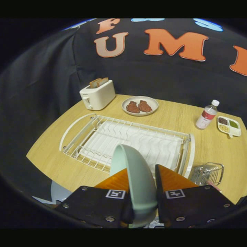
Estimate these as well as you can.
> How far does the plate at (135, 178) lie from the point of view of this shot, in cm?
approximately 9.3 centimeters
> Is the rack at (126, 140) or the basket at (207, 173) the nearer one?
the basket
> Please report the distance between the lens and the spot at (176, 149). In cm, please.
approximately 38.4 centimeters
